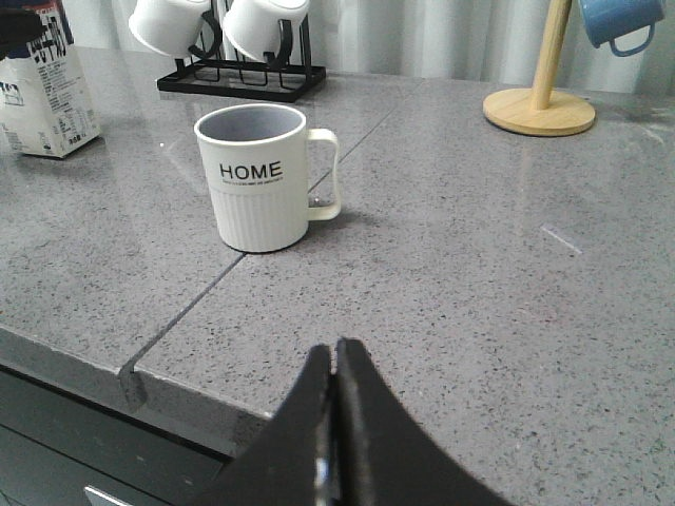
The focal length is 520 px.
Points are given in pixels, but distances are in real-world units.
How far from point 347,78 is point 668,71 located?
1.416 feet

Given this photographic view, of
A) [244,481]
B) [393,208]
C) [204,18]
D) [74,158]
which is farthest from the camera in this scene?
[204,18]

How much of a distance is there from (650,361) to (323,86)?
0.58 m

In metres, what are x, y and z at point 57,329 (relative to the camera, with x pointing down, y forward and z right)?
(0.060, 0.352, -0.186)

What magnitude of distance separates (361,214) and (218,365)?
19.7 cm

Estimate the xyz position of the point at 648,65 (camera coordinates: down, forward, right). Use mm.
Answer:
(-231, 692, 414)

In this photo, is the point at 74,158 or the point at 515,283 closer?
the point at 515,283

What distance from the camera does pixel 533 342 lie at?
1.066 ft

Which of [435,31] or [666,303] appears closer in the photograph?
[666,303]

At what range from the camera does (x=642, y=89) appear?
0.71 metres

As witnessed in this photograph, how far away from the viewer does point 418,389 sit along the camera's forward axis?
297mm

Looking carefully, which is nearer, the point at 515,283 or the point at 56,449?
the point at 515,283

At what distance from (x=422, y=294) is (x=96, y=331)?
222 mm

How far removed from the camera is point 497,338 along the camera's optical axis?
1.075 ft

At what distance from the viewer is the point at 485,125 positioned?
24.28 inches

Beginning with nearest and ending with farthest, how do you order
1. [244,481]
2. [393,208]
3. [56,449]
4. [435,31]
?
[244,481] → [393,208] → [56,449] → [435,31]

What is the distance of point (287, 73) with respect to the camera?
31.78 inches

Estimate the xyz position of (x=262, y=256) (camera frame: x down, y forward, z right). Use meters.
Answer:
(0.013, 0.411, -0.057)

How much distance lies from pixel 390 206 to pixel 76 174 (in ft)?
1.09

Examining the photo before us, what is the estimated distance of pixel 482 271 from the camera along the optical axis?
1.265ft

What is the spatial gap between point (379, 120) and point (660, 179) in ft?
1.01

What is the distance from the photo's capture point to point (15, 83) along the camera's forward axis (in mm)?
534

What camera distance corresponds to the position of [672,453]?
259mm
